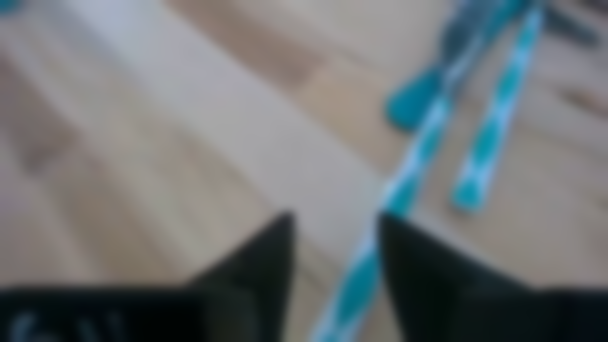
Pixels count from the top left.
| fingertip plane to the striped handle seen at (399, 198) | 2.0cm |
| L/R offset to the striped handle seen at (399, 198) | 2.7cm to the right |
